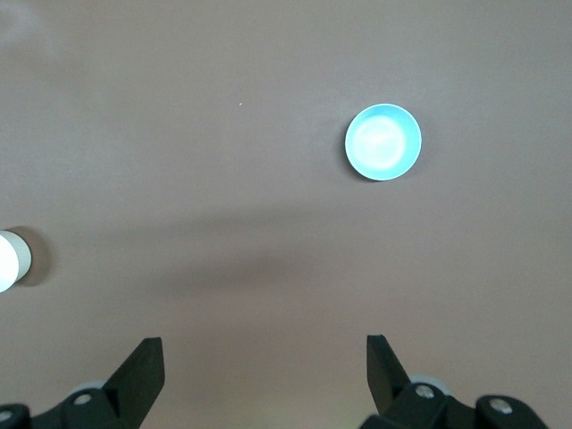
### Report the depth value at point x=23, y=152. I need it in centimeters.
That's 63.1 centimetres.

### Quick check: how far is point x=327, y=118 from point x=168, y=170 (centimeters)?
Roughly 29.5 centimetres in a straight line.

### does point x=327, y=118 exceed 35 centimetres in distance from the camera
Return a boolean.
true

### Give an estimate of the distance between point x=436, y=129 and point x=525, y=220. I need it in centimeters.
It's about 22.2 centimetres.

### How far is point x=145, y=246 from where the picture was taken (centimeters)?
Depth: 64.2 centimetres.

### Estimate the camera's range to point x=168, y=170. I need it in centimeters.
Somewhere near 61.8 centimetres.

